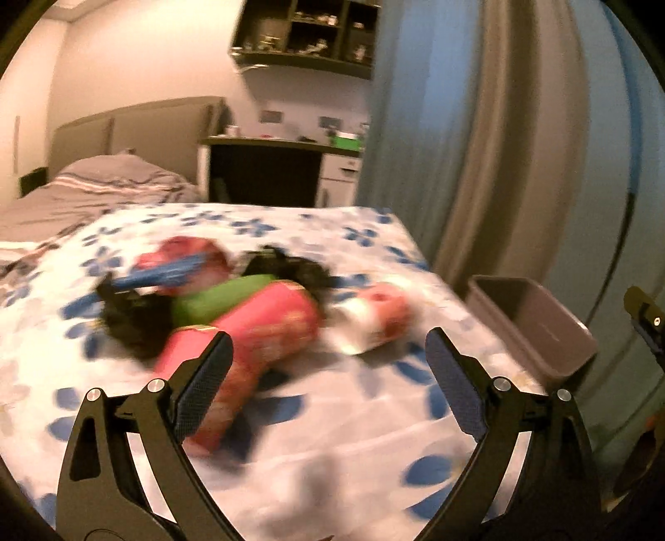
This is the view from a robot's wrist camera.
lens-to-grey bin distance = 15 inches.
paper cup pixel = (374, 320)
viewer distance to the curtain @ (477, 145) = 19 inches.
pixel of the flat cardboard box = Not found.
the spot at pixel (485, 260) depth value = 21 inches.
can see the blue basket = No.
